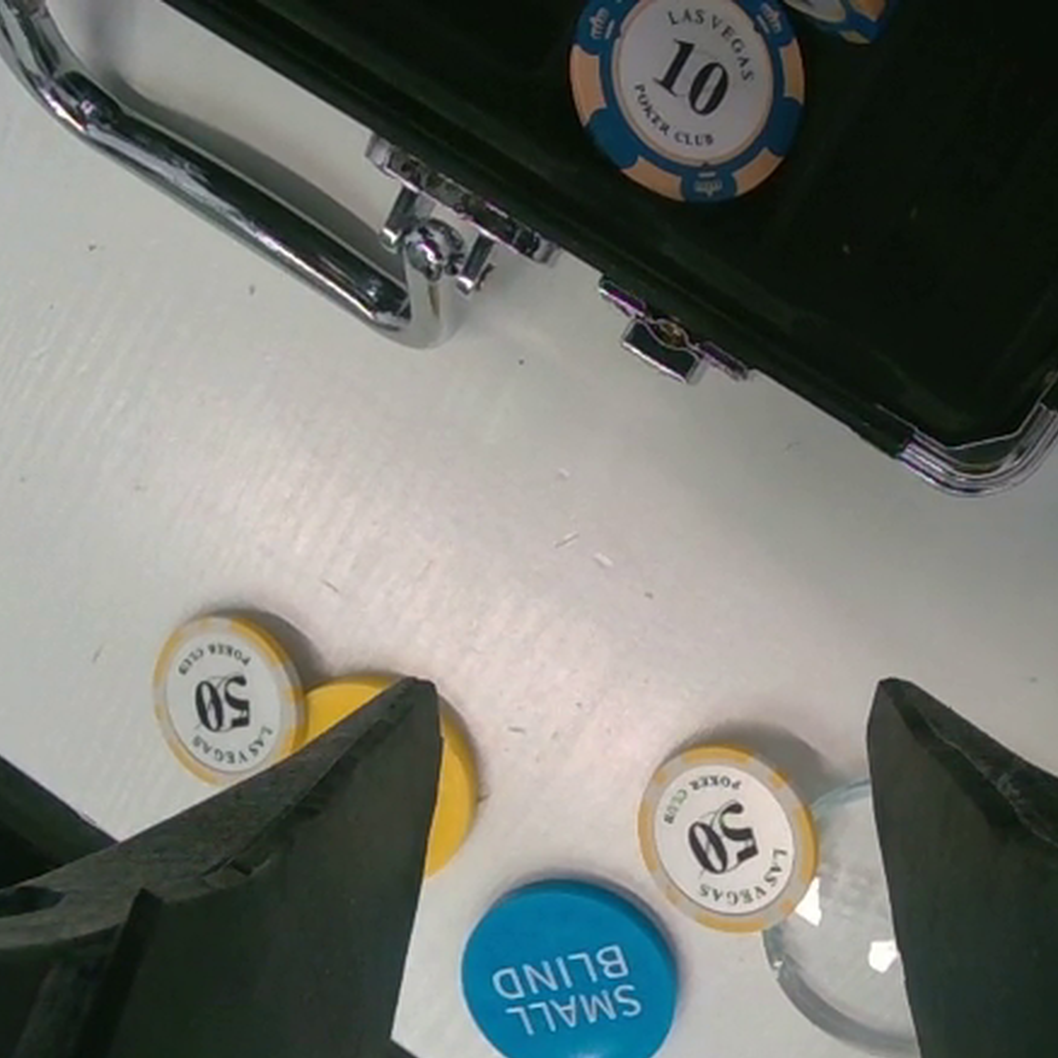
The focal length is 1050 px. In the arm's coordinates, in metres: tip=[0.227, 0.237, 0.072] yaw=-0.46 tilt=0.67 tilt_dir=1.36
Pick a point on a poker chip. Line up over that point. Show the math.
Poker chip: pixel (689, 73)
Where the gripper would land: (717, 583)
Error right in the picture ≈ -0.004 m
Error up in the picture ≈ 0.091 m
Picture right, in the arm's axes = (cos(yaw), sin(yaw)) = (cos(-0.46), sin(-0.46)) = (0.896, -0.444)
Picture up, in the arm's axes = (-sin(yaw), cos(yaw)) = (0.444, 0.896)
Move = error right * picture right + error up * picture up = -0.004 * (0.896, -0.444) + 0.091 * (0.444, 0.896) = (0.037, 0.083) m
Goal = tip + move = (0.227, 0.237) + (0.037, 0.083) = (0.264, 0.320) m
Distance to move = sqrt(0.037^2 + 0.083^2) = 0.091 m
Lined up to begin with (within 0.02 m)? 0.091 >= 0.02, so no
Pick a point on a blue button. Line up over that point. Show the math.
Blue button: pixel (568, 955)
Where the gripper would land: (717, 583)
Error right in the picture ≈ -0.032 m
Error up in the picture ≈ -0.087 m
Picture right, in the arm's axes = (cos(yaw), sin(yaw)) = (cos(-0.46), sin(-0.46)) = (0.896, -0.444)
Picture up, in the arm's axes = (-sin(yaw), cos(yaw)) = (0.444, 0.896)
Move = error right * picture right + error up * picture up = -0.032 * (0.896, -0.444) + (-0.087) * (0.444, 0.896) = (-0.067, -0.064) m
Goal = tip + move = (0.227, 0.237) + (-0.067, -0.064) = (0.160, 0.173) m
Distance to move = sqrt((-0.067)^2 + (-0.064)^2) = 0.093 m
Lined up to begin with (within 0.02 m)? 0.093 >= 0.02, so no
